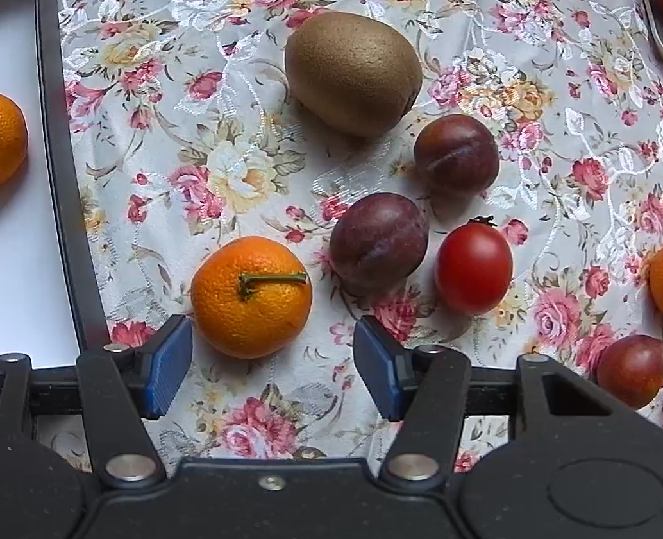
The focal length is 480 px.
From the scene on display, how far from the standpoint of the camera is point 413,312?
0.19 meters

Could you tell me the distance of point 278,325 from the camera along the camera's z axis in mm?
155

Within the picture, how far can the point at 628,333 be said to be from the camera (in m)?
0.20

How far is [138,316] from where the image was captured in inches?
6.83

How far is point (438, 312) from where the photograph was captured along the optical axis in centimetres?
19.2

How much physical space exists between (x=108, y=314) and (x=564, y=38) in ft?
0.92

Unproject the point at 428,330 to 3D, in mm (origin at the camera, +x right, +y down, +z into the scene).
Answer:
(39, 25, 190)

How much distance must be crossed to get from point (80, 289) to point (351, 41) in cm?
13.1

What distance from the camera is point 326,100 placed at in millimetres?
174

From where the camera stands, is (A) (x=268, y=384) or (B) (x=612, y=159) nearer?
(A) (x=268, y=384)

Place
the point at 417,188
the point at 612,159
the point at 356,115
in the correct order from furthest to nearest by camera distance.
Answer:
the point at 612,159 > the point at 417,188 > the point at 356,115

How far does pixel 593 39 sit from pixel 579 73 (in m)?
0.04

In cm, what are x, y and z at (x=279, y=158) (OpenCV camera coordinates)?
(-2.1, -4.6, 19.4)

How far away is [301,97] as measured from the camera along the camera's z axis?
18.2cm

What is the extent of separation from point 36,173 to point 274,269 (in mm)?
115

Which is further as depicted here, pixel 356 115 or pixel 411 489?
pixel 356 115

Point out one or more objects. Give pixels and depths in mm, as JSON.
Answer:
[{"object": "stemmed mandarin", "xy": [252, 297], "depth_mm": 152}]

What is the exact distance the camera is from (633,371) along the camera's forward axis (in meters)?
0.17
